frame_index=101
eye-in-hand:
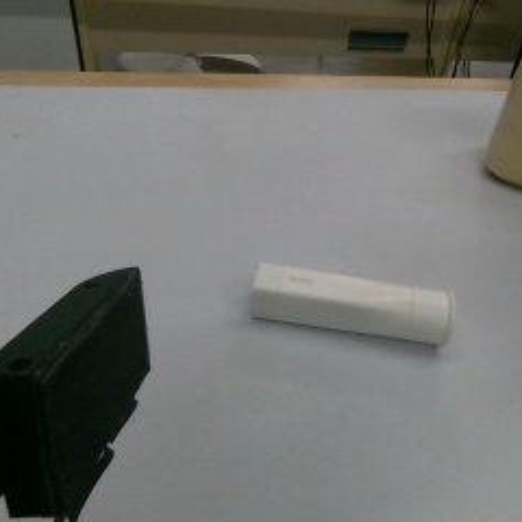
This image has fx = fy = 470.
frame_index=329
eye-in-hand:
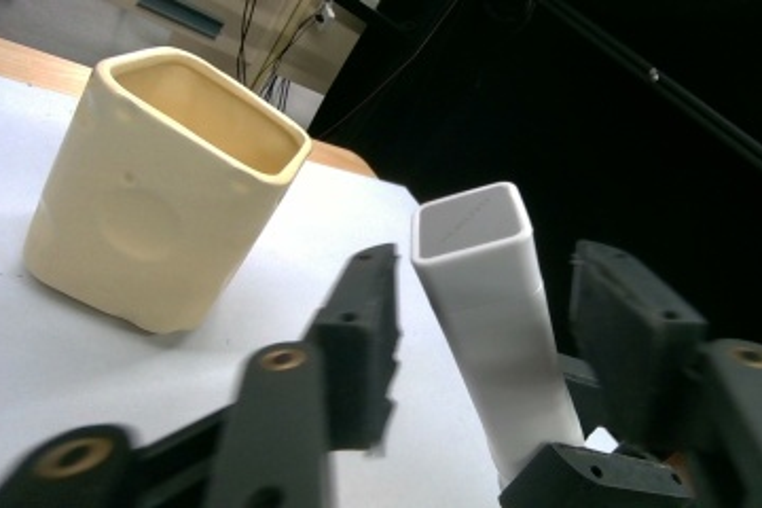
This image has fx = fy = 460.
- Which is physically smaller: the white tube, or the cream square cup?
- the white tube
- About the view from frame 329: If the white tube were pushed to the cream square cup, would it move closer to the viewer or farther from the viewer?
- farther
